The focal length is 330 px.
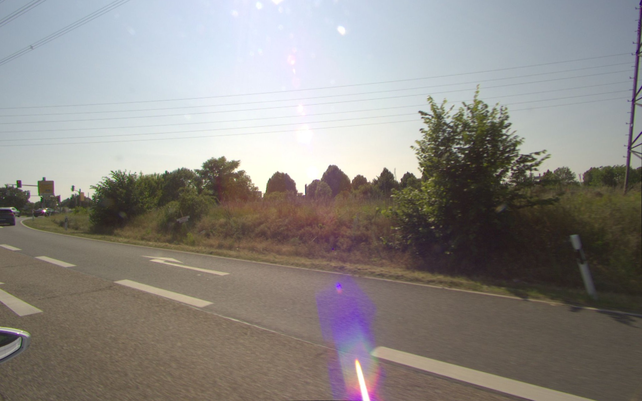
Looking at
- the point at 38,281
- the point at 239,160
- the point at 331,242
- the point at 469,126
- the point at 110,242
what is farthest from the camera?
the point at 239,160

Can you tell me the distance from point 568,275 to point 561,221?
239 centimetres

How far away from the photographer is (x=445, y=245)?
903 centimetres

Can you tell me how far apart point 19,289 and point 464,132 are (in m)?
11.4

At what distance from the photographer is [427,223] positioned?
9.49 meters

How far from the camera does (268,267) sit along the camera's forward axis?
852 cm

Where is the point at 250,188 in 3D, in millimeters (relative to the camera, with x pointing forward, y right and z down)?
(66057, -14201, -3523)

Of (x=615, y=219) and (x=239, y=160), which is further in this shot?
(x=239, y=160)

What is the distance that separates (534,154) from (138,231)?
19.8 m

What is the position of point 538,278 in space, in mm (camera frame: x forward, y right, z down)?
(7296, 4832, 1529)

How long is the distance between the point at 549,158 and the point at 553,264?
2.40 m

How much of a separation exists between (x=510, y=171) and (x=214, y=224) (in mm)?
13271

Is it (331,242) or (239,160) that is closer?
(331,242)

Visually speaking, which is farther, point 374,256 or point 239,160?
point 239,160

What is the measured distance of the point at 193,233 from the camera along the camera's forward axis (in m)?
16.7

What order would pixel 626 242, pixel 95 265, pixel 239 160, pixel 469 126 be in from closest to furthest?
pixel 626 242 → pixel 95 265 → pixel 469 126 → pixel 239 160

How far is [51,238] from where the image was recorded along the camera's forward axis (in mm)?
16255

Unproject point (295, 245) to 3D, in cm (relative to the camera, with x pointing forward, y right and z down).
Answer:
(1139, -92, 130)

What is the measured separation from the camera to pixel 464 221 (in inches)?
373

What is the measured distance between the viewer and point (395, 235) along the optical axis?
31.2ft

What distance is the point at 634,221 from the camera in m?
7.71

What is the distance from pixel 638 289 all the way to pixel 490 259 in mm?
2668

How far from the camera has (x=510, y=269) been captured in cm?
769
